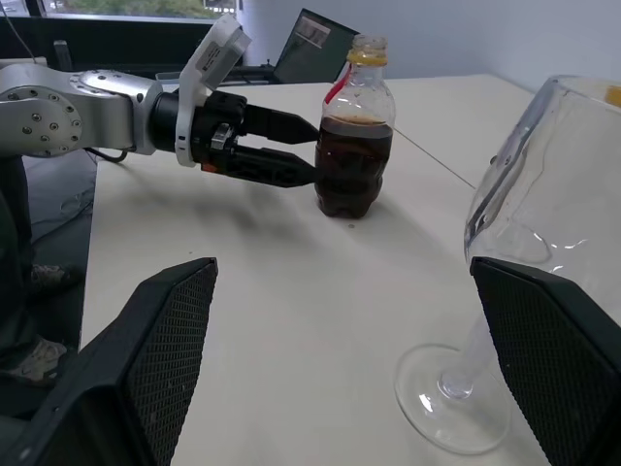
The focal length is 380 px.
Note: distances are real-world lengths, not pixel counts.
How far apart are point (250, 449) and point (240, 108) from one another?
0.826 ft

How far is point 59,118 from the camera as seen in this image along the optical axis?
28.2cm

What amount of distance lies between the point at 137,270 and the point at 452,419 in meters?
0.245

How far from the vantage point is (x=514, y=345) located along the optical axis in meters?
0.083

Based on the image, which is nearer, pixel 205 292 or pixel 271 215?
pixel 205 292

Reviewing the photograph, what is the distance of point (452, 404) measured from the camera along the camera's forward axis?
0.738ft

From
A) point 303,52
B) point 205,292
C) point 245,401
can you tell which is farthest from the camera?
point 303,52

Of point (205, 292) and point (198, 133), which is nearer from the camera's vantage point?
point (205, 292)

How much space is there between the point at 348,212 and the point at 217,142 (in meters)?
0.141

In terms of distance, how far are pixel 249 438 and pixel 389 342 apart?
0.110 m

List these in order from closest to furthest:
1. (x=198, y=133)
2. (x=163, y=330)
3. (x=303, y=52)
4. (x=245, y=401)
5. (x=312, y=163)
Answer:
(x=163, y=330)
(x=245, y=401)
(x=198, y=133)
(x=312, y=163)
(x=303, y=52)

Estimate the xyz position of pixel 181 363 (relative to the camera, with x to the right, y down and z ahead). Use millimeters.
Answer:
(-25, 26, 76)

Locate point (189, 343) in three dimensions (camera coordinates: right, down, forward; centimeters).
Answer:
(-2.5, 2.4, 8.1)

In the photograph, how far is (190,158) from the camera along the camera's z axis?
310mm

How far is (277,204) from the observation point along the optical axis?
1.260ft

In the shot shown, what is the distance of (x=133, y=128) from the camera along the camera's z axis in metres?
0.312

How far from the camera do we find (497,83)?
2.781ft

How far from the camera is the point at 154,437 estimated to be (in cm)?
6.4

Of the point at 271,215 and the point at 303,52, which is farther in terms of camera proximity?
the point at 303,52

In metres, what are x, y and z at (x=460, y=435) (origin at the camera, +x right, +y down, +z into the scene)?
(0.087, 0.114, 0.211)

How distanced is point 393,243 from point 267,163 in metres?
0.136

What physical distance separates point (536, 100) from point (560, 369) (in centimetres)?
10.3

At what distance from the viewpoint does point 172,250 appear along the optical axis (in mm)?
318
